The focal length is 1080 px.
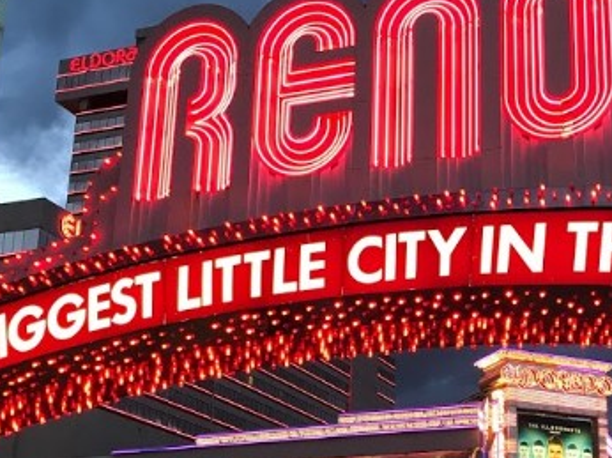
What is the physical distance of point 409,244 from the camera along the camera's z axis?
1248 cm

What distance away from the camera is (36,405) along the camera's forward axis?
1625 centimetres

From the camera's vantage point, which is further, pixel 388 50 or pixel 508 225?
pixel 388 50

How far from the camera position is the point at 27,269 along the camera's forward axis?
638 inches

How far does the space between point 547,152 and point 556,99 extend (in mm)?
703

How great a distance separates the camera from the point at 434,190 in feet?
45.2

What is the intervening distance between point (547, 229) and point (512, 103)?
239 centimetres

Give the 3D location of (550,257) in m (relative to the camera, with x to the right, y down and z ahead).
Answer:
(2.71, 0.30, 11.74)

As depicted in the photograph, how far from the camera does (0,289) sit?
14874 mm

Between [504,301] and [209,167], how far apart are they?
5000 mm

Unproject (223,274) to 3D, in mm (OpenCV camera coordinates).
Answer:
(-975, 564, 13299)

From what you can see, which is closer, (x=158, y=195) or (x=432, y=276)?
(x=432, y=276)

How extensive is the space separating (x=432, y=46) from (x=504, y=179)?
2.24 metres

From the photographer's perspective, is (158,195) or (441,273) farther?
(158,195)

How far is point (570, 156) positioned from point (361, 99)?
304 cm

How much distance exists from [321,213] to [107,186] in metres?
4.66

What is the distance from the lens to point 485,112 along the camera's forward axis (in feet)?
45.3

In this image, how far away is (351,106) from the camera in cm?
1477

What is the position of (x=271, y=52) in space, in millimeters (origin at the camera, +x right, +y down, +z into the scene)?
(-447, -2445, 15406)

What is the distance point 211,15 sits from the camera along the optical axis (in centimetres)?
1615

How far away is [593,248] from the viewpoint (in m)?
11.5
